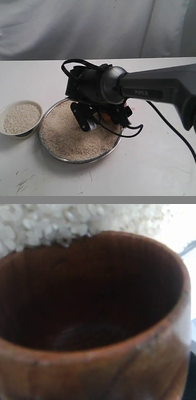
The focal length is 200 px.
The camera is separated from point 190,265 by 8.8 inches.
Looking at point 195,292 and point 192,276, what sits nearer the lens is point 192,276.
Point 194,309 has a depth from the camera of 15.0 inches.
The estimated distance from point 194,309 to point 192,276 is 5.8 inches.
